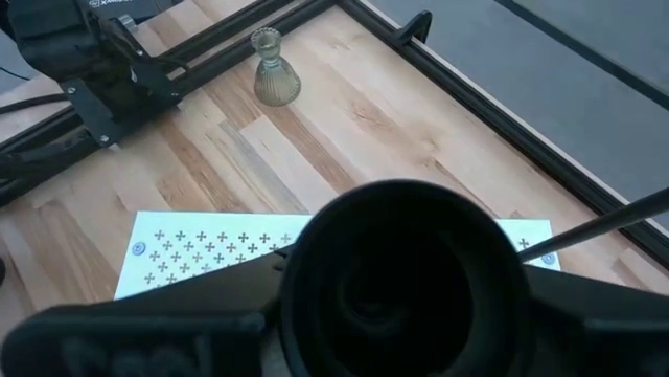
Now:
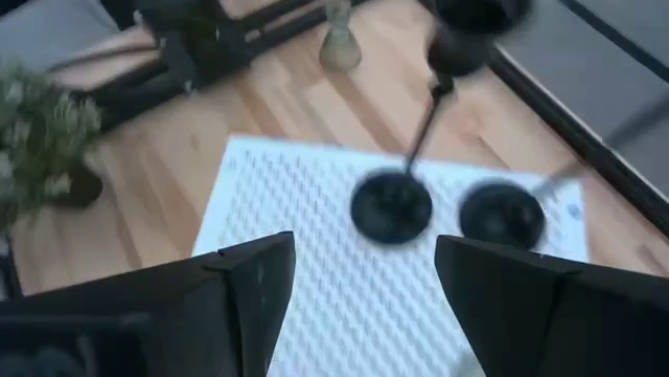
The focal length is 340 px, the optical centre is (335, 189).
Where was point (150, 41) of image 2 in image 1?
[59, 91]
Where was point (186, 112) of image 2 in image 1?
[106, 169]
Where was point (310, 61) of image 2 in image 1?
[246, 95]
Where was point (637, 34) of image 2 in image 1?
[570, 30]
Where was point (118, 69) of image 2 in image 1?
[21, 126]
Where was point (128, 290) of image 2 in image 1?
on the gripper
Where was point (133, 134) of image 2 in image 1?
[42, 202]
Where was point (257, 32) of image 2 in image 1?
[182, 70]
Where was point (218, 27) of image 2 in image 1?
[133, 69]
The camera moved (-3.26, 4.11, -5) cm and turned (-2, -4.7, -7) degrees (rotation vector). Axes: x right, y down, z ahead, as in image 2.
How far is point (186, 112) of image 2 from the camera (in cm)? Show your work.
In image 1: (106, 169)
Lens distortion: small
With the camera's turn undone = (106, 169) rotated by (2, 4.7, 7) degrees = (148, 133)
Disparity in x = 148 - 186 = -38 px
Pixels from centre = 148 - 335 = -187 px
Depth = (focal length * move right - pixels from centre * move ahead) / disparity = (340 * (-3.26) - (-187) * (-5)) / (-38) = (-1108.4 - 935) / (-38) = -2043.4 / (-38) = 53.8 cm
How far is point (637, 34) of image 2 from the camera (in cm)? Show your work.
In image 1: (570, 30)
Lens distortion: small
With the camera's turn undone = (570, 30) rotated by (2, 4.7, 7) degrees = (639, 38)
Disparity in y = 38 - 34 = 4 px, too small to triangulate
Estimated depth ≈ 166.1 cm
